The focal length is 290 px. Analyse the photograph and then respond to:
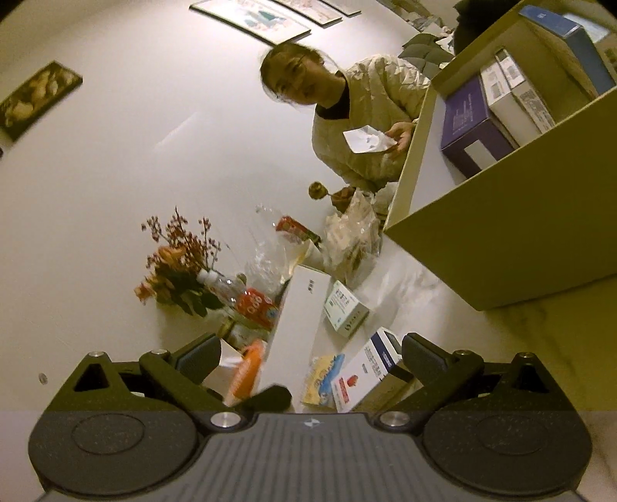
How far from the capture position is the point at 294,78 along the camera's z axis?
0.634 meters

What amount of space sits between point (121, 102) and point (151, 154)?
316 millimetres

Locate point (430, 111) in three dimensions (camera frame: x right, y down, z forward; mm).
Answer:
(135, -178, 275)

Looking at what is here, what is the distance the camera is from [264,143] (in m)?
1.020

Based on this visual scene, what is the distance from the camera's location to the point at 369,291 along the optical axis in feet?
1.333

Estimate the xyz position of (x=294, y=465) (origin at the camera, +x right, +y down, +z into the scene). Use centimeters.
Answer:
(-0.3, 3.6, 4.4)

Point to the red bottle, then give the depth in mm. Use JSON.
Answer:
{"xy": [257, 307], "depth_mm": 550}

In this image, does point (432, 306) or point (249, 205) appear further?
point (249, 205)

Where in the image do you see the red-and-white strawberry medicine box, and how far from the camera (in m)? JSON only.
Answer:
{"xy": [364, 371], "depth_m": 0.258}

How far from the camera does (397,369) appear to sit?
0.231m

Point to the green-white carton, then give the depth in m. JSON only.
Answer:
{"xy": [345, 309], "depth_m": 0.383}

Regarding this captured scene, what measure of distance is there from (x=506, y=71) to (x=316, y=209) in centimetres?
87.2

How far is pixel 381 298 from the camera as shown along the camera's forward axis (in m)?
0.366

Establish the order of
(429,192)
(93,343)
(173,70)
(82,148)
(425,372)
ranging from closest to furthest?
(425,372)
(429,192)
(93,343)
(82,148)
(173,70)

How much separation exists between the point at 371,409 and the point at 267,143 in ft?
3.338

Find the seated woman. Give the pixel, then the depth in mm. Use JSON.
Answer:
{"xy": [347, 116], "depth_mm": 753}

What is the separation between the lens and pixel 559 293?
0.478ft

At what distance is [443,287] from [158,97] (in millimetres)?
1161

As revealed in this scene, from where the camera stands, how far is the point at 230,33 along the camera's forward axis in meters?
1.135

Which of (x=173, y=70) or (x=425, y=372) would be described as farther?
(x=173, y=70)

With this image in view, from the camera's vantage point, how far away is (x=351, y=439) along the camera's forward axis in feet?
0.167
